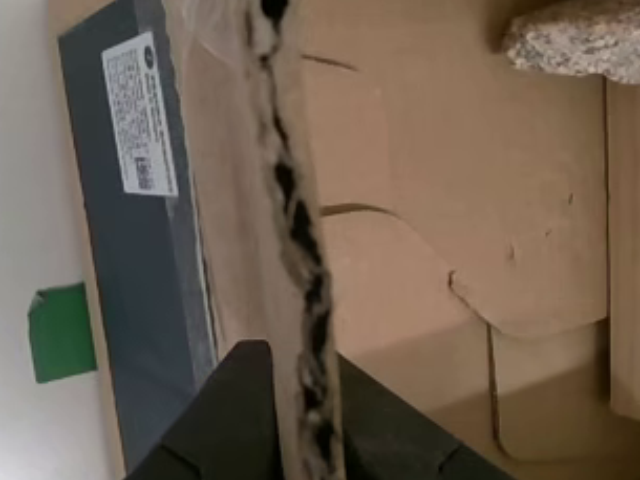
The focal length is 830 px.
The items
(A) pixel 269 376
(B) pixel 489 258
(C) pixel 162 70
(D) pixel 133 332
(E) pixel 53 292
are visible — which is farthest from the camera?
(B) pixel 489 258

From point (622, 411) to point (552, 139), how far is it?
0.332 ft

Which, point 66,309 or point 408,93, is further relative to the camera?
point 408,93

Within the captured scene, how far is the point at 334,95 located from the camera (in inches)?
9.84

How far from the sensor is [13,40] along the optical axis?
0.20m

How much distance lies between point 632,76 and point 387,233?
0.09 m

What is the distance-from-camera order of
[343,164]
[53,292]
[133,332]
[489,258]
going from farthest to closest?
[489,258] > [343,164] > [53,292] > [133,332]

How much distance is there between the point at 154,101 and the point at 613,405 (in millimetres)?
230

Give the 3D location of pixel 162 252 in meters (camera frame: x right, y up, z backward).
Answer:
(-0.031, -0.002, -0.156)

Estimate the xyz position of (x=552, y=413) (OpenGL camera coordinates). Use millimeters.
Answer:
(82, -62, -308)

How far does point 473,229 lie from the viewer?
281 millimetres

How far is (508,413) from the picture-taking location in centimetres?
29.7

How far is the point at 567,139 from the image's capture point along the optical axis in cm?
29.9

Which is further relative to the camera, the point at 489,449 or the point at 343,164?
the point at 489,449

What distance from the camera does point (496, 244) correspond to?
286 mm

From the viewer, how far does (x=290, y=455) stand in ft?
0.24

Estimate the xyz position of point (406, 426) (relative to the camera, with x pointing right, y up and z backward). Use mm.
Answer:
(8, -17, -79)

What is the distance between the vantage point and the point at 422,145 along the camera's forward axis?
268mm

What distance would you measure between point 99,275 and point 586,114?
0.19 m

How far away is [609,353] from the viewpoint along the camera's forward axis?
1.050ft

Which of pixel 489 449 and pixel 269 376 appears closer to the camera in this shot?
pixel 269 376

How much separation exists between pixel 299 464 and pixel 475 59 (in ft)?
0.73

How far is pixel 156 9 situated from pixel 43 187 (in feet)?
0.29
